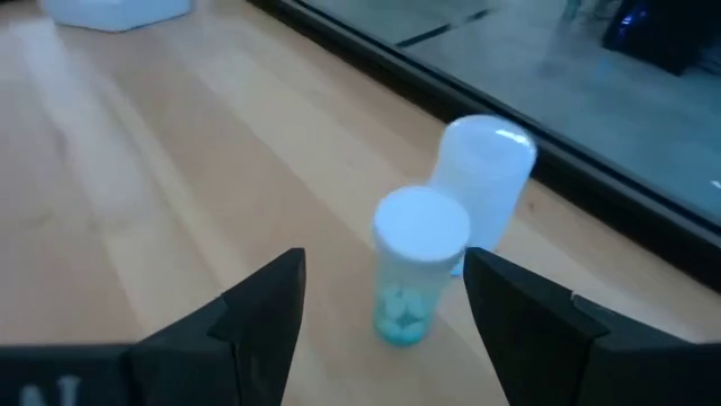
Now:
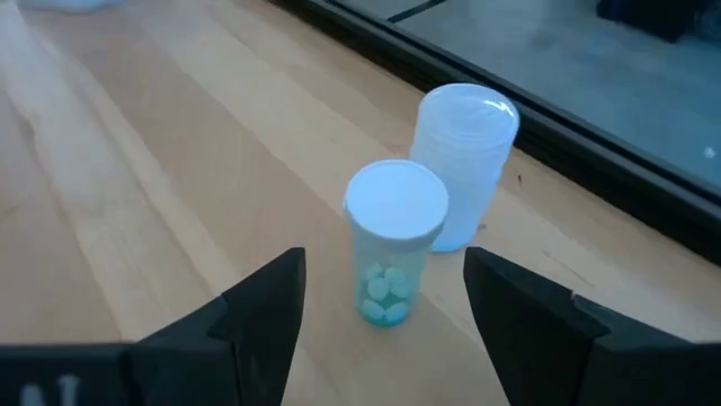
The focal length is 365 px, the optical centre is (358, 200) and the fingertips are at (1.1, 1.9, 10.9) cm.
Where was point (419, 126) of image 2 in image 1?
[441, 155]
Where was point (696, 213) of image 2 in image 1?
[701, 245]
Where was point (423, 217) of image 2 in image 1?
[447, 241]
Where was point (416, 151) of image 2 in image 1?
[436, 178]
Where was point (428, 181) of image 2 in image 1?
[452, 208]
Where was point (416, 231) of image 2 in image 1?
[440, 254]
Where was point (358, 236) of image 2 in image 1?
[382, 257]
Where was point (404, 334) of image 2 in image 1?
[419, 353]
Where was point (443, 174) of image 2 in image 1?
[463, 201]
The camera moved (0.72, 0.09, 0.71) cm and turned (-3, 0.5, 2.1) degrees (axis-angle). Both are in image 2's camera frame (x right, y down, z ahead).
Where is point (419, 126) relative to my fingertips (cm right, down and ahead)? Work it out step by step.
Match in image 1: (441, 155)
Lens distortion: small
Without the rotation = (441, 155) rotated by (3, -0.5, -2.1) degrees = (436, 133)
Shift in x = 436 − 419 = 17 px
Pixels from centre = 436 − 358 = 78 px
Depth = (focal length × move right − pixels from centre × move ahead) / shift = (365 × 0.72 − 78 × 0.71) / 17 = (262.8 − 55.38) / 17 = 207.42 / 17 = 12.2 cm
Right of the camera = (x − centre x) × depth / focal length = (419 − 358) × 12.2 / 365 = 2.0 cm
Down from the camera = (y − centre y) × depth / focal length = (126 − 200) × 12.2 / 365 = -2.5 cm
Offset = (right, down, depth) − fingertips = (2.0, -2.5, 12.2) − (1.1, 1.9, 10.9) = (0.9, -4.4, 1.3) cm
Between the fingers? no
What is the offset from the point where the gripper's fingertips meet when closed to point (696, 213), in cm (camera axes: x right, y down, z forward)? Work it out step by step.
Match in image 1: (701, 245)
Lens distortion: small
Without the rotation = (701, 245) rotated by (3, -0.5, -2.1) degrees = (695, 213)
Shift in x = 695 − 696 = -1 px, too small to triangulate
Depth by eye ≈ 14.8 cm
Right of the camera ≈ 13.9 cm
Down from the camera ≈ 0.6 cm
Offset = (right, down, depth) − fingertips = (13.9, 0.6, 14.8) − (1.1, 1.9, 10.9) = (12.8, -1.3, 3.9) cm
Between the fingers? no
